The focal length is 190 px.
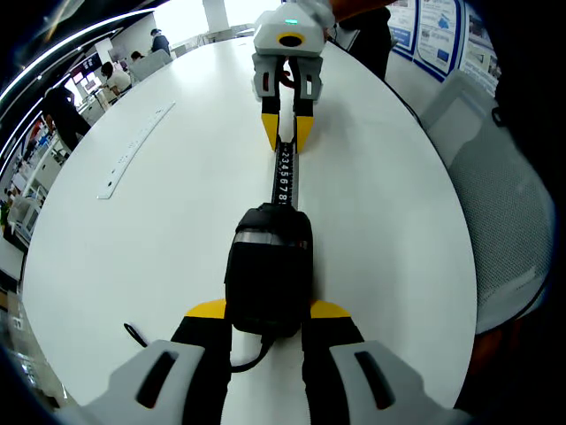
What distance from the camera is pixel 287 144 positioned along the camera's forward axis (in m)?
0.229

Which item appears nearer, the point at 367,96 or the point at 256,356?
the point at 256,356

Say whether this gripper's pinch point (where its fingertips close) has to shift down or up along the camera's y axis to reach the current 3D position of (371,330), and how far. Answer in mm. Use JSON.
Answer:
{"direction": "down", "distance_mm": 45}

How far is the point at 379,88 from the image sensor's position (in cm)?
35.9

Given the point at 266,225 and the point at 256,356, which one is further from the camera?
the point at 256,356

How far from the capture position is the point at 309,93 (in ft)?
0.635

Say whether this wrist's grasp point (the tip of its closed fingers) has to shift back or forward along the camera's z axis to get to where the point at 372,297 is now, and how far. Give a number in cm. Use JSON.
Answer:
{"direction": "forward", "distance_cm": 2.6}

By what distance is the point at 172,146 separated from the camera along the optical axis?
0.869 ft

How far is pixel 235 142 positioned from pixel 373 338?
0.289 metres

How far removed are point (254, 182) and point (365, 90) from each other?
384 millimetres

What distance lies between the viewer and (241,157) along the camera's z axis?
0.771 feet

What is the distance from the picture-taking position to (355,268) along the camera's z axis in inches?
6.18

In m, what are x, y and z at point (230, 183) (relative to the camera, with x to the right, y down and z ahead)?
(-0.051, -0.036, 0.213)

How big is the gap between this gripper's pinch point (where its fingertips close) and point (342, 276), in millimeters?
71

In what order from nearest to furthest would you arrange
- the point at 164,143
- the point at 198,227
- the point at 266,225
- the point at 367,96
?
the point at 266,225
the point at 198,227
the point at 164,143
the point at 367,96

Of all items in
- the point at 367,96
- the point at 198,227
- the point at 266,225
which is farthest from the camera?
the point at 367,96

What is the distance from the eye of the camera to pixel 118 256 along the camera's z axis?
174 mm

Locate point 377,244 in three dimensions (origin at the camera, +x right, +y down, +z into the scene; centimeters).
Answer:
(10.4, 3.0, 16.6)

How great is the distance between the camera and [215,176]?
22.1 cm

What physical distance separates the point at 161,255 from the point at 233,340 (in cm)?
11.6

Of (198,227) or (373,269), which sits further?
(198,227)

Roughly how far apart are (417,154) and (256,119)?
0.277 m

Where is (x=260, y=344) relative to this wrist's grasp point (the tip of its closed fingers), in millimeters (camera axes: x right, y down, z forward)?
(-15, 51, 14)

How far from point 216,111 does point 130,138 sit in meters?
0.222

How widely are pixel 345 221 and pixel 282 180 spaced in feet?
0.267

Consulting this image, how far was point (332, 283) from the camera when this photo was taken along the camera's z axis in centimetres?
15.2

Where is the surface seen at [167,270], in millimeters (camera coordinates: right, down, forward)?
(-110, 58, 165)
